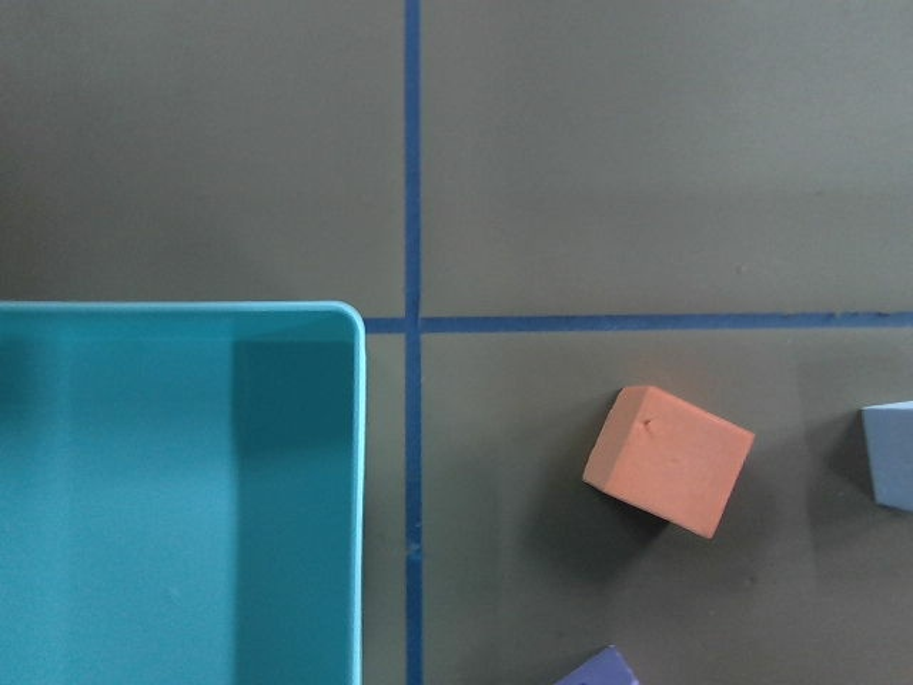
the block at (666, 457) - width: 3.0 in
